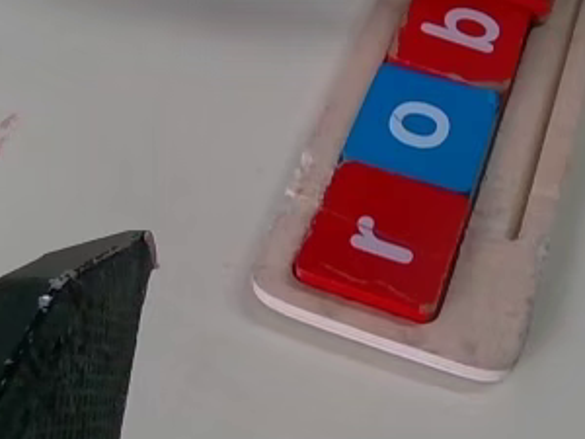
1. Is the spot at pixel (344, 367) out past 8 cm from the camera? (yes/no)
yes
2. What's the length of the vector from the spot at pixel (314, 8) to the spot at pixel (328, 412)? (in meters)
0.109 m or so.
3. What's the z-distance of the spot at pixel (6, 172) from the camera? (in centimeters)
The depth is 18.1 cm.
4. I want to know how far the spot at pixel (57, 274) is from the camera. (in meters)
About 0.078 m from the camera.
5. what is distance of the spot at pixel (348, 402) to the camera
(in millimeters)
About 155 mm.
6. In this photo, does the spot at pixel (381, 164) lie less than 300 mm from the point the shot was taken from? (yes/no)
yes
